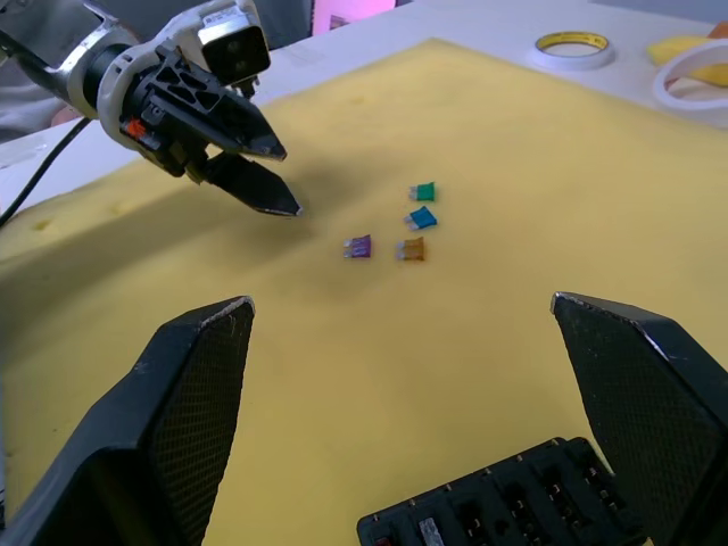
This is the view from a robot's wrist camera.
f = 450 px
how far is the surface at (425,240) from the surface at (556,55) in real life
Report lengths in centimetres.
Roughly 33.5 cm in a straight line.
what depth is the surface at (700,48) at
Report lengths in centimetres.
I'd estimate 41.6 cm.
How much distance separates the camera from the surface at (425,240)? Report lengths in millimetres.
About 298 mm.
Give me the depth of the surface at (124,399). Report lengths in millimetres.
Around 61 mm.
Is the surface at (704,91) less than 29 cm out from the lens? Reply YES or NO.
NO
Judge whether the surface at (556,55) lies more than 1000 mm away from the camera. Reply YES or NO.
NO
